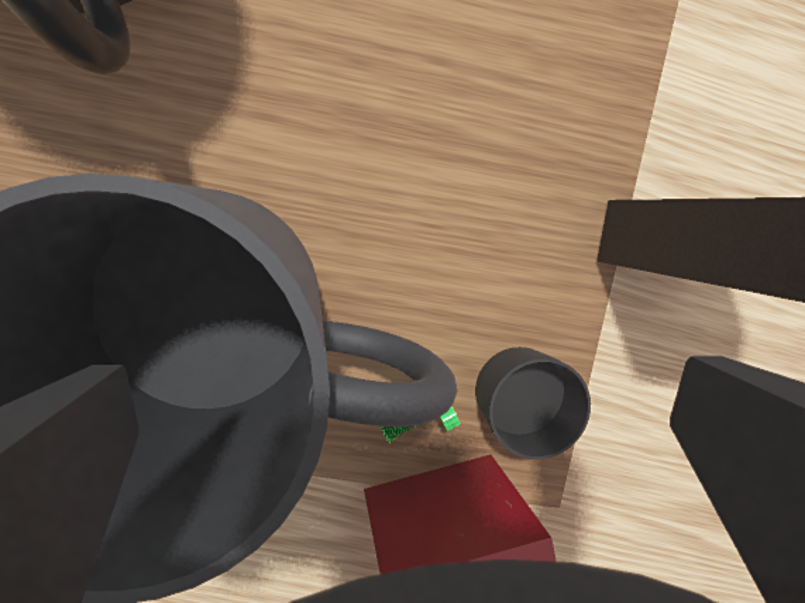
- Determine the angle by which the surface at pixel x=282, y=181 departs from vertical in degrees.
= 90
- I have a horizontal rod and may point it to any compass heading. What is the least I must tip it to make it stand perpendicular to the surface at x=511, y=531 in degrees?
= 0
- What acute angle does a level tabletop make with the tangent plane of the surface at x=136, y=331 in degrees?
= 0
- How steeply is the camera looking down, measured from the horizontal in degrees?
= 75
